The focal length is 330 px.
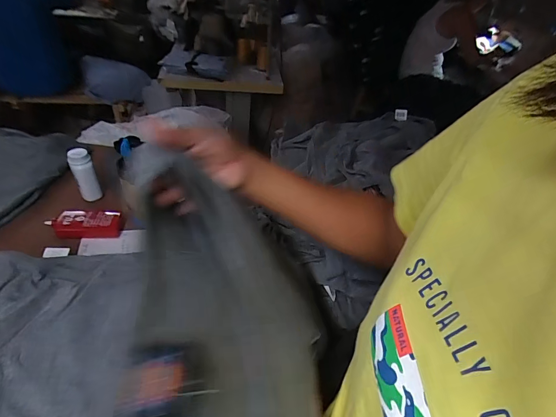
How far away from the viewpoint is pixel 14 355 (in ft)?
1.167

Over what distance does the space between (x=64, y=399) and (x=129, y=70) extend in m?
1.641

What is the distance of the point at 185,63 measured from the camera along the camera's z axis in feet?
4.214

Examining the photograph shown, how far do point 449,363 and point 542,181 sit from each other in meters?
0.111

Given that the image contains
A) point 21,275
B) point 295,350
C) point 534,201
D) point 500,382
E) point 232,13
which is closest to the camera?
point 500,382

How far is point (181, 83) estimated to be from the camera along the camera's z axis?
130.6 centimetres

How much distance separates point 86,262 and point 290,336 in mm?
333

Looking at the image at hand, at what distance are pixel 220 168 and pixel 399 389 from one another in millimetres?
253

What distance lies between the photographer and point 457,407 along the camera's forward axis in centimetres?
16.8

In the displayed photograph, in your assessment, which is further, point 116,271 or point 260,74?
point 260,74

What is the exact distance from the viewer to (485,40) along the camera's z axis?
6.994ft

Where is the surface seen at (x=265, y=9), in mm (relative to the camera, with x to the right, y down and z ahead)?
(-48, -744, 1249)

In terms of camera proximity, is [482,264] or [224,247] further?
[224,247]

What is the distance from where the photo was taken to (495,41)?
6.735 feet

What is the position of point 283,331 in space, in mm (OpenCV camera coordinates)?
(4, 103, 280)

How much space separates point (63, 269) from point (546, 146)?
0.518 m

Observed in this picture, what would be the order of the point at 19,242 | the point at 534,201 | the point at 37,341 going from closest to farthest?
1. the point at 534,201
2. the point at 37,341
3. the point at 19,242

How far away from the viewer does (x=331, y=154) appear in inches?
28.31

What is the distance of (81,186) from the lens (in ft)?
2.039

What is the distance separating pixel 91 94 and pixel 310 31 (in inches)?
52.83

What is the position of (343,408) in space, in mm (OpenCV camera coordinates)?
(55, 168, 281)

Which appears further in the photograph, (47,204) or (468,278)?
(47,204)

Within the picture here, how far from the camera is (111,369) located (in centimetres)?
37.0
